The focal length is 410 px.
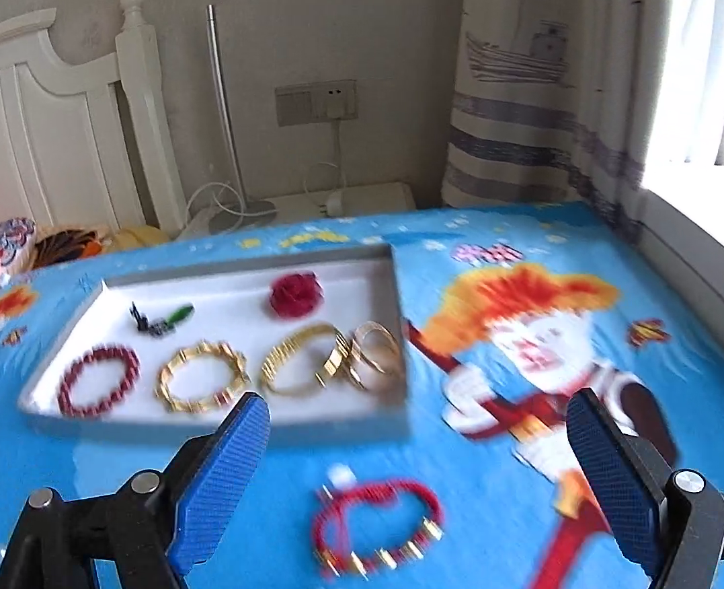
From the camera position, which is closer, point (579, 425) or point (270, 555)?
point (579, 425)

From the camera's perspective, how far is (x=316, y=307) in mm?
325

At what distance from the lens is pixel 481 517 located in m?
0.18

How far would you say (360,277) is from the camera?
354mm

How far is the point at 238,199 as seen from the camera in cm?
86.6

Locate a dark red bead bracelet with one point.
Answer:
[98, 382]

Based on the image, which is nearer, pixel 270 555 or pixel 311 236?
pixel 270 555

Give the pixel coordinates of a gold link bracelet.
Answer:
[204, 379]

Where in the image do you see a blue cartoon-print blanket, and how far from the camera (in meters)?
(351, 455), 0.220 meters

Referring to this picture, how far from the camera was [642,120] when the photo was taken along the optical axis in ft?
0.97

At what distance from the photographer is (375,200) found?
851 millimetres

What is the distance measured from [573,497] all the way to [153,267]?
43.7cm

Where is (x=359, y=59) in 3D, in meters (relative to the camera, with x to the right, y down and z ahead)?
(-0.020, -0.495, 0.783)

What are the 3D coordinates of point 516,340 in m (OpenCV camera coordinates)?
(0.108, 0.033, 0.276)

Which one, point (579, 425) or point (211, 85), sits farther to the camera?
point (211, 85)

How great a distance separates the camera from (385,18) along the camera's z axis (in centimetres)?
73.0

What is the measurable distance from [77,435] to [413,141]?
2.784ft

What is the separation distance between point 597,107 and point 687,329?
287mm

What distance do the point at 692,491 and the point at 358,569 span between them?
0.15 meters

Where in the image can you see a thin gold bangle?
[300,359]

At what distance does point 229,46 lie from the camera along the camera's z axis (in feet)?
2.48
